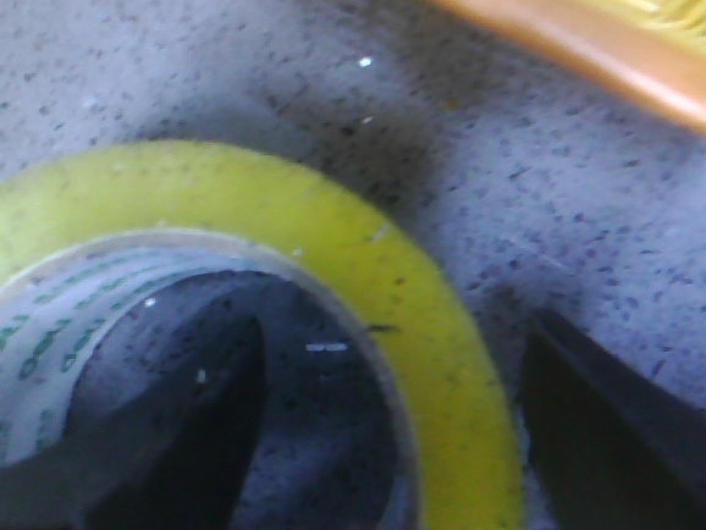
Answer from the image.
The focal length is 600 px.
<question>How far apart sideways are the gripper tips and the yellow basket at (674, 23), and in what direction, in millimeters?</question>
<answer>41 mm right, approximately.</answer>
